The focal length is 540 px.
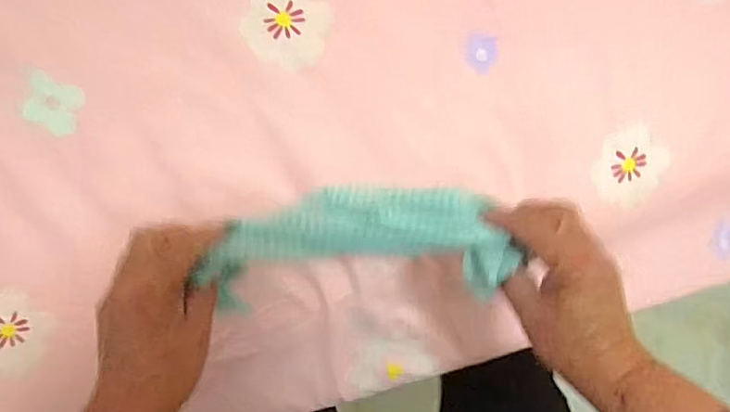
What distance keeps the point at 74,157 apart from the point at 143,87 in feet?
0.269

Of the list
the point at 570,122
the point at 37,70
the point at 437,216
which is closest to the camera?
the point at 437,216

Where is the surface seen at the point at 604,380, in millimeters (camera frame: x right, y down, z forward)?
(134, 98, 301)

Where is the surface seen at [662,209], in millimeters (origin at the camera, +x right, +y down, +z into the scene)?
(280, 3, 506)

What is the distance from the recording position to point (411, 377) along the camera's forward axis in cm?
52.4

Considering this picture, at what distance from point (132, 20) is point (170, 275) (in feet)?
0.764

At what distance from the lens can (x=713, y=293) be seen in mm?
1016

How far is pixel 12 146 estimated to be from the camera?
0.442 meters

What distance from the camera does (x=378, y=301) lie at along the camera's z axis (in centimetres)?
49.7

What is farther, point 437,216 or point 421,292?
point 421,292

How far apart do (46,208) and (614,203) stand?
1.619 feet

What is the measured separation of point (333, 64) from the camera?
1.475ft

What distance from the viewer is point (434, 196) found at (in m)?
0.351

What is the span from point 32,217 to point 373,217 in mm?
300

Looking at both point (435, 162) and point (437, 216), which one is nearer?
point (437, 216)

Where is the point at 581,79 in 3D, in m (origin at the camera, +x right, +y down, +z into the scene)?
(0.192, -0.112, 0.478)

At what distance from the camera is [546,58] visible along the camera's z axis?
473 mm

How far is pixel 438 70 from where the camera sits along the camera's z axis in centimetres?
46.2

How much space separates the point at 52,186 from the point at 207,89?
15.2 cm

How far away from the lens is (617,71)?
0.479 metres

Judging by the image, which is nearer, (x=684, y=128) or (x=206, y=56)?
(x=206, y=56)

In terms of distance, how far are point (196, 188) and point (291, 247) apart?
142 mm

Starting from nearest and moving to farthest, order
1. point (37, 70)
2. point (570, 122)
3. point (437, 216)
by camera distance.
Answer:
point (437, 216), point (37, 70), point (570, 122)
